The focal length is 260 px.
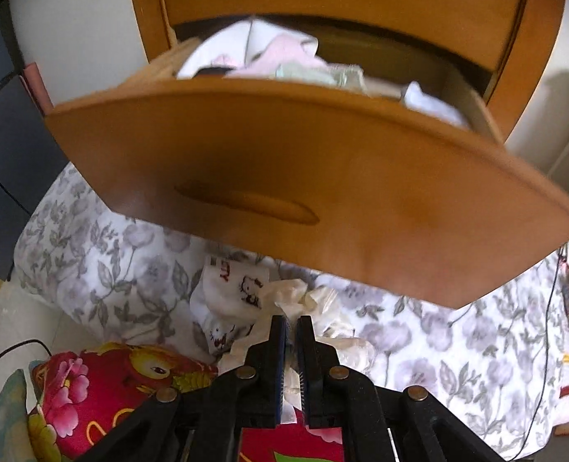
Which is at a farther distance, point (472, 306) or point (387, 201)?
point (472, 306)

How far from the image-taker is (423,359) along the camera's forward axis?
0.262 m

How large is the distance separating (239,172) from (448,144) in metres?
0.101

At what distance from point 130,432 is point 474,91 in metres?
0.352

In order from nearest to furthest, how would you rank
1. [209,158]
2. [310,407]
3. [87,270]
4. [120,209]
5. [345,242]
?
[310,407] < [209,158] < [345,242] < [120,209] < [87,270]

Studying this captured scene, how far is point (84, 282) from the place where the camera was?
12.78 inches

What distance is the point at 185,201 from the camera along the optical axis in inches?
6.94

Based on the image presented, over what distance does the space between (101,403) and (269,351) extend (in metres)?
0.137

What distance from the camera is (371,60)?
0.958ft

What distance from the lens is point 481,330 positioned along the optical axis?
0.894 feet

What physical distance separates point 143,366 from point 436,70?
0.484 m

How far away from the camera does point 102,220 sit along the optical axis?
0.389 m

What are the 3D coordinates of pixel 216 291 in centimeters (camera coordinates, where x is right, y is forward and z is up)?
(-7.0, 25.1, -6.2)

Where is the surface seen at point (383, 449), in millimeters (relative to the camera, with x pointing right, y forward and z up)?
(23, 39, -51)

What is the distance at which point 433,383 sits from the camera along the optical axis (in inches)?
9.57

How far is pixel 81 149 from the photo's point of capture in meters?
0.152

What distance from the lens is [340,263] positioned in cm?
18.0

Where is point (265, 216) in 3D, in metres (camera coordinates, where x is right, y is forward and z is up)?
(-0.012, 0.161, 0.009)

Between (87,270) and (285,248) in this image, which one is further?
(87,270)

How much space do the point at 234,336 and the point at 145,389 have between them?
0.431 ft

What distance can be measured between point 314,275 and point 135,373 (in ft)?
0.803

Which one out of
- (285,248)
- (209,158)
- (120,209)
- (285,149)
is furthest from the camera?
(120,209)
